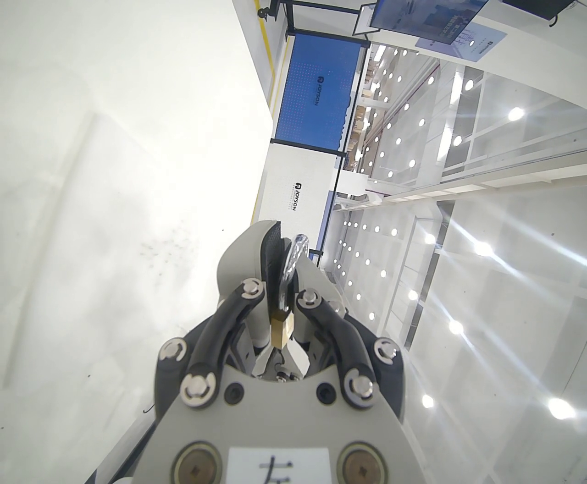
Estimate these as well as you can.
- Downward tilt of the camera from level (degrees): 1
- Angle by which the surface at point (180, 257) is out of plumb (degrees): 90
